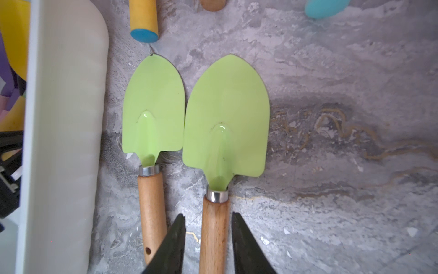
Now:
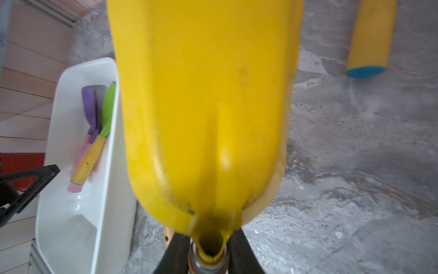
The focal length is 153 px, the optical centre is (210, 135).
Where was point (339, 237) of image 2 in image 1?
[413, 234]
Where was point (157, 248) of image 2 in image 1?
[132, 258]
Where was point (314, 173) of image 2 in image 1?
[383, 147]
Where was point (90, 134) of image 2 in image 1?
[7, 96]
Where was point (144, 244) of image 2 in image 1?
[110, 254]
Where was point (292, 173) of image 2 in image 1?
[347, 148]
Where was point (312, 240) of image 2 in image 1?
[371, 240]
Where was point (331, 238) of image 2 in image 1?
[401, 236]
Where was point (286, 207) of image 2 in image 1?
[335, 196]
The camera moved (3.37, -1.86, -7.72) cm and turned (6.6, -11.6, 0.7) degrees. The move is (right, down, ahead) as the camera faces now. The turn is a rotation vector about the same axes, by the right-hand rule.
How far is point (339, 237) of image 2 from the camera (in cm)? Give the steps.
Match in image 1: (413, 234)
Lens distortion: small, but non-square pixels can throw off triangulation
Estimated depth ≈ 14.3 cm
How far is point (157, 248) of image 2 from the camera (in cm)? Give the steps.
Match in image 1: (132, 258)
Lens distortion: small, but non-square pixels can throw off triangulation
Estimated depth ≈ 25.3 cm
